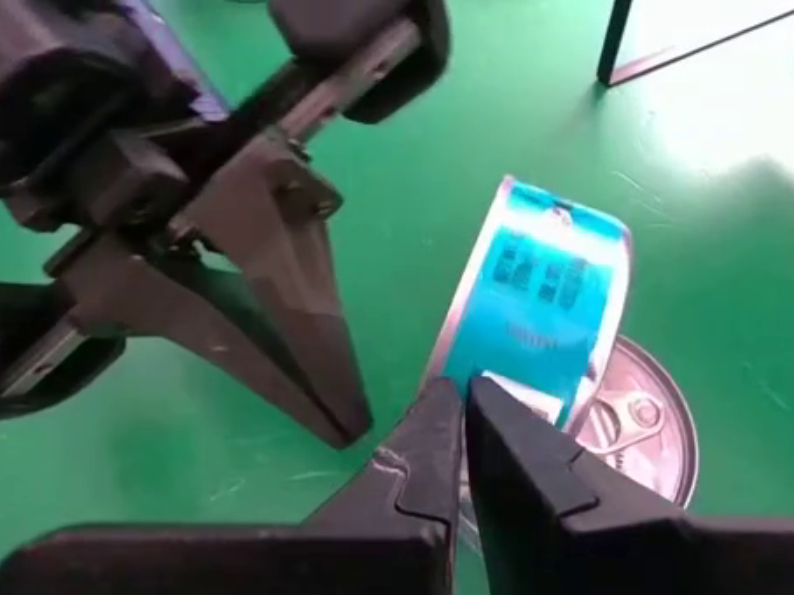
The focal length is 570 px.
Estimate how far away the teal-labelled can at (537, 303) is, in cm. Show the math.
True size ≈ 3.5 cm
Edges: (464, 276), (616, 334)
Size in the image = sqrt((616 - 464)^2 + (334 - 276)^2) = 163 px
Distance = focal length * true size / size in the image = 570 * 3.5 / 163 = 12.2 cm
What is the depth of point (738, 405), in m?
0.22
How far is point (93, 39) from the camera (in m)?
0.12
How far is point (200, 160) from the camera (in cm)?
15.5
